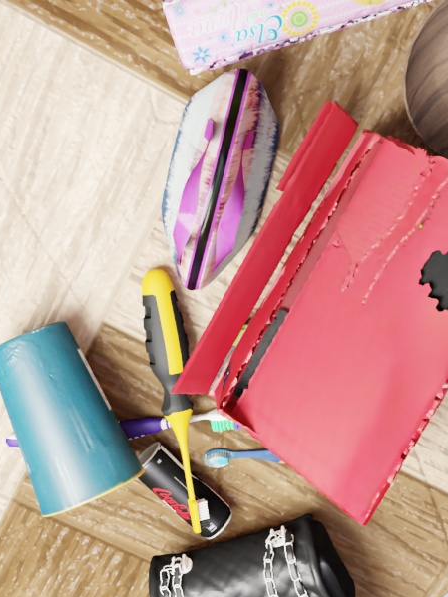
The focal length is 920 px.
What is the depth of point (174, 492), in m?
0.679
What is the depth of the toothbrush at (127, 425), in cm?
68.6
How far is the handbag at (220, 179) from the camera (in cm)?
54.6
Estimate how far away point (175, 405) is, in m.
0.644
